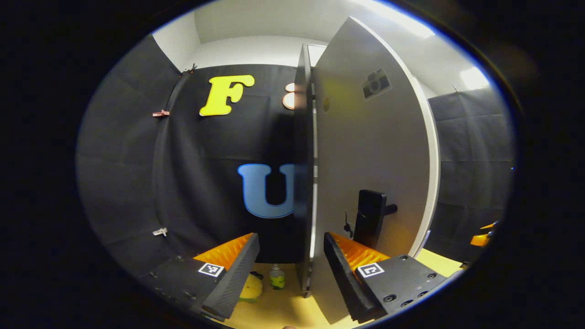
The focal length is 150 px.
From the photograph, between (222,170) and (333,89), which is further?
(222,170)

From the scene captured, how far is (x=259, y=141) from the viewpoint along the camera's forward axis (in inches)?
25.74

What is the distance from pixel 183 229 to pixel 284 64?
4.047ft

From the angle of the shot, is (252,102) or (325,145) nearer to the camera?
(325,145)

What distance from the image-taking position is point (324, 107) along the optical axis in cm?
29.0

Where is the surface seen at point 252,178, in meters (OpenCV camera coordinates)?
(-0.181, 0.070, 0.641)

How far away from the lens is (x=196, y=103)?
1.974 feet

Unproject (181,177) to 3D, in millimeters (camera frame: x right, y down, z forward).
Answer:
(-552, 69, 576)

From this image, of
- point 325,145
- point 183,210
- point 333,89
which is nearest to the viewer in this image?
point 333,89

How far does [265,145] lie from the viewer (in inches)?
25.87

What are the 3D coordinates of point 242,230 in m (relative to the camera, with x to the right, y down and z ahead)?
(-0.243, 0.363, 0.622)

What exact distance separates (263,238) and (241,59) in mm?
1210

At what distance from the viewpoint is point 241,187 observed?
2.076ft

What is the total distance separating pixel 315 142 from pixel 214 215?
610mm

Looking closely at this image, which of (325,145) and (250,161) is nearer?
(325,145)

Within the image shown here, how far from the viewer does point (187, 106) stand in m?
0.589

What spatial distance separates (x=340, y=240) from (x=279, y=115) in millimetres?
671

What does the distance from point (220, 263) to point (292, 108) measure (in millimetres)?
736

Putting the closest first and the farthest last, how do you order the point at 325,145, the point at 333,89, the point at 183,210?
the point at 333,89 → the point at 325,145 → the point at 183,210

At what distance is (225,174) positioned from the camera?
24.53 inches

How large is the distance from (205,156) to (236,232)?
0.452 meters

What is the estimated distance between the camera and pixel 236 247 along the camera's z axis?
99 mm

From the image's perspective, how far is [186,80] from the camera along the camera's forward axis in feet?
1.910
